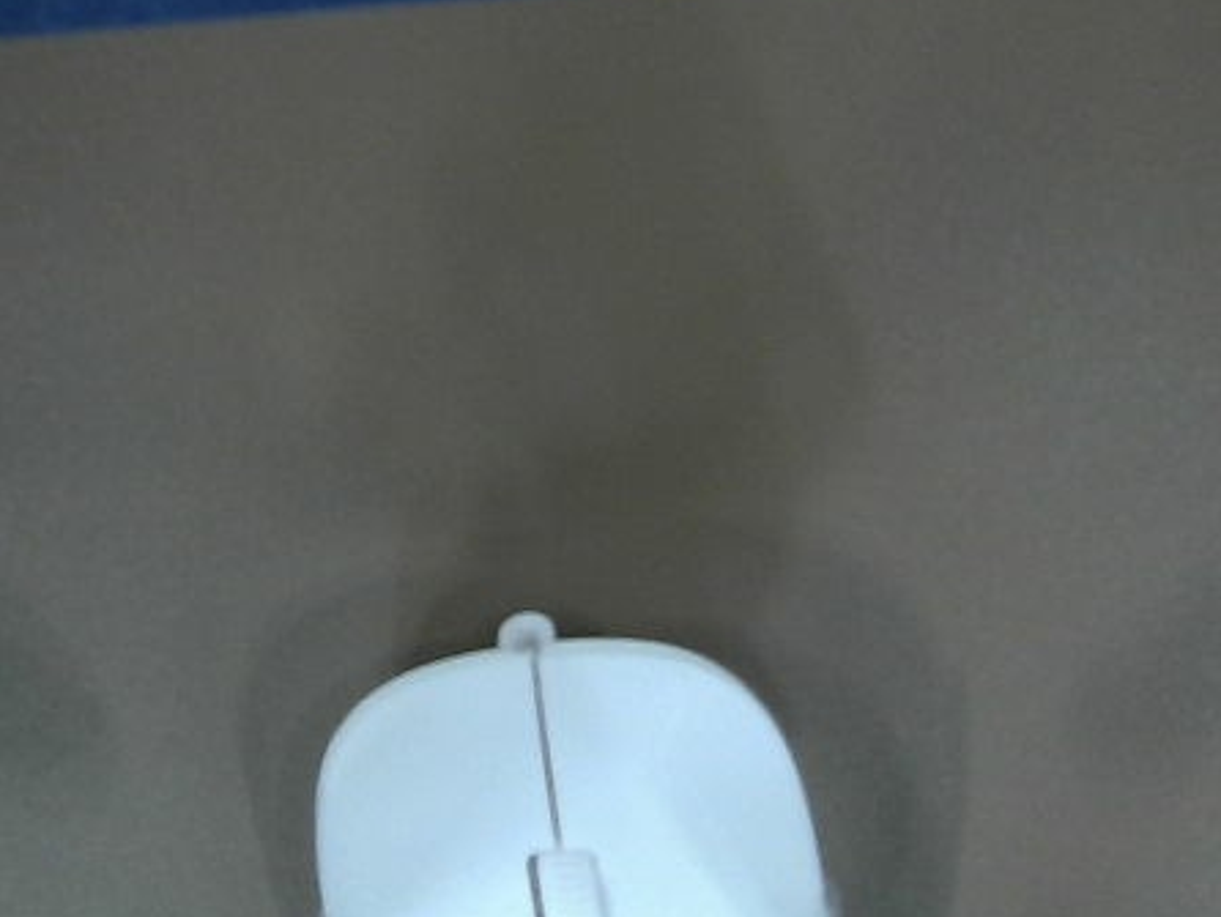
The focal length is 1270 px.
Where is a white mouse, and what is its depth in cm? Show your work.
Pixel: (543, 800)
Edges: (318, 792), (803, 792)
Apparent size = 803 − 318 = 485 px
Physical size ≈ 5.4 cm
Distance = focal length × physical size / apparent size = 1270 × 5.4 / 485 = 14.1 cm
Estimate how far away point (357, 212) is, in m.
0.123
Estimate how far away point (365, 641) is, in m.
0.149
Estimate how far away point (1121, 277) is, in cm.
12.7
